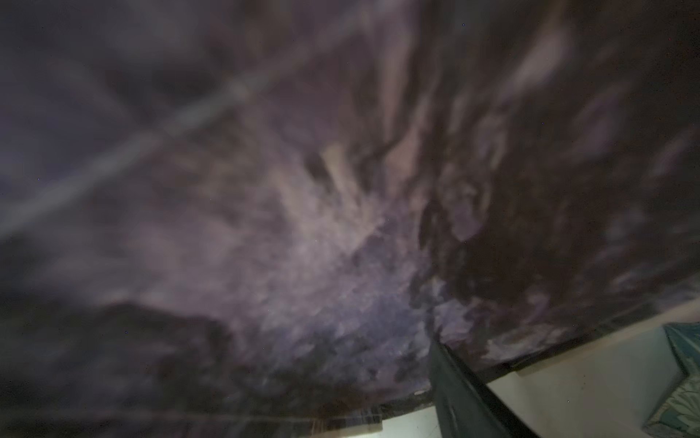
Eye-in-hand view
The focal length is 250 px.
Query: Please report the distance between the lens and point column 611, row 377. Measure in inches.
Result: From where the picture was taken, point column 611, row 377 is about 9.8 in away.
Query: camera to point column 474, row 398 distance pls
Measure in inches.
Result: The distance between the lens and point column 474, row 398 is 2.6 in.
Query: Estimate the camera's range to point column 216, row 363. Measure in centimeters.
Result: The distance from the camera to point column 216, row 363 is 15.5 cm.
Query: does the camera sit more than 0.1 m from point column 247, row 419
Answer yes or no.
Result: yes
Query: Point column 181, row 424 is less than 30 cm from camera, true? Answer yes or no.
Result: yes
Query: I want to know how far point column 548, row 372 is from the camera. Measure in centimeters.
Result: Looking through the camera, point column 548, row 372 is about 25.7 cm away.
